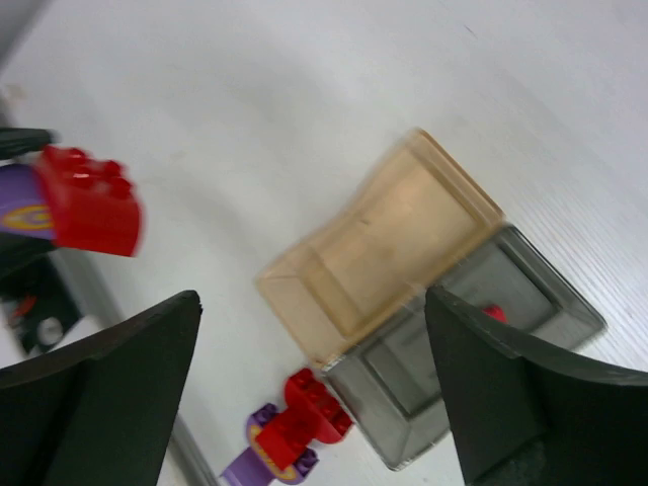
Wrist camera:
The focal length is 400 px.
side offset the translucent tan rectangular bin at (419, 215): 3.2 inches to the right
the purple lego at (23, 207) separation from fingertips: 5.2 inches
